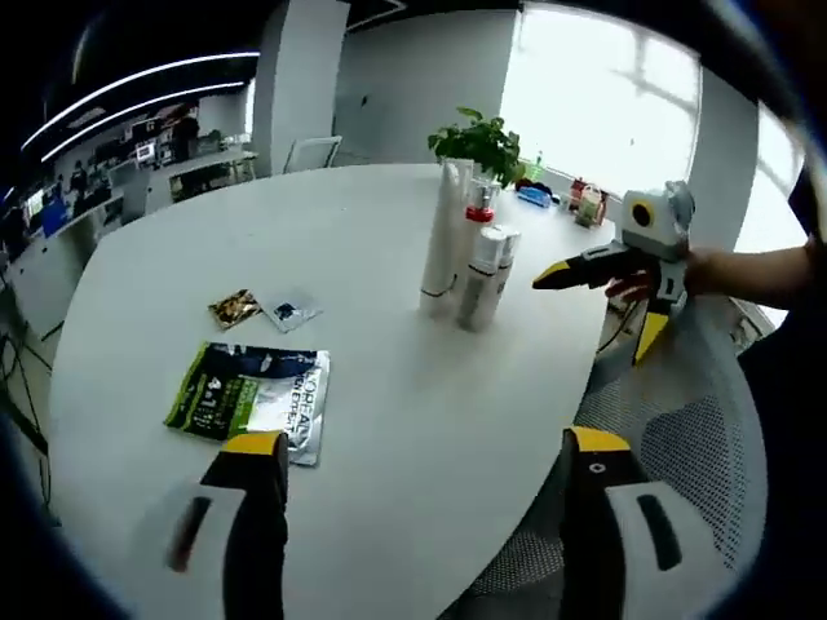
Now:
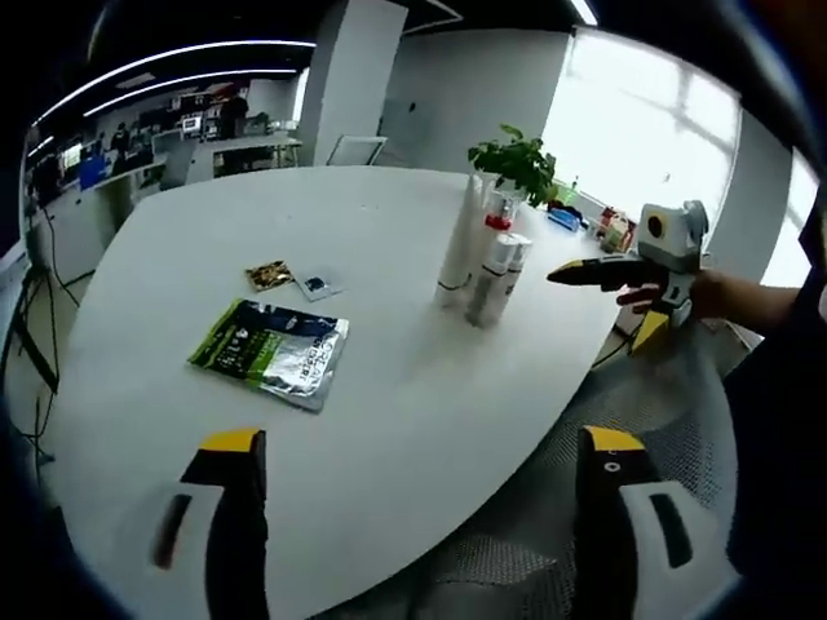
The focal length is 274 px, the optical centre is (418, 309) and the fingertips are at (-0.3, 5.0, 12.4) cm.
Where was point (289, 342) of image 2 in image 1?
[268, 388]
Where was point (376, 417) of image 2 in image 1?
[381, 459]
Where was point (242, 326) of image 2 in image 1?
[213, 374]
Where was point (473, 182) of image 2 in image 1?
[449, 174]
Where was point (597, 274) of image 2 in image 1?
[584, 272]
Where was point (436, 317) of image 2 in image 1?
[424, 327]
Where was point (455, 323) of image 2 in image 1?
[446, 331]
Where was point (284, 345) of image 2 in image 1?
[263, 392]
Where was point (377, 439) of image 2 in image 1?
[387, 484]
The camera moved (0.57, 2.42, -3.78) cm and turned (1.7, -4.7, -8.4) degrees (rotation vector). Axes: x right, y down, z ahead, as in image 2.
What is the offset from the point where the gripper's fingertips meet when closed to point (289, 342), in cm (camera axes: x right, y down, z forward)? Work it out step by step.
Match in image 1: (268, 388)
Lens distortion: too large to triangulate
Depth by eye ≈ 26.5 cm
Right of the camera ≈ -13.6 cm
Down from the camera ≈ 3.5 cm
From the fingertips = (right, down, depth) − fingertips = (-13.6, 3.5, 26.5) − (-0.3, 5.0, 12.4) = (-13.3, -1.5, 14.1) cm
Between the fingers? no
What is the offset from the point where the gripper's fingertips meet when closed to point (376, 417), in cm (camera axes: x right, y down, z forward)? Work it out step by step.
Match in image 1: (381, 459)
Lens distortion: too large to triangulate
Depth by eye ≈ 22.9 cm
Right of the camera ≈ -3.8 cm
Down from the camera ≈ 9.7 cm
From the fingertips = (right, down, depth) − fingertips = (-3.8, 9.7, 22.9) − (-0.3, 5.0, 12.4) = (-3.5, 4.7, 10.5) cm
Between the fingers? no
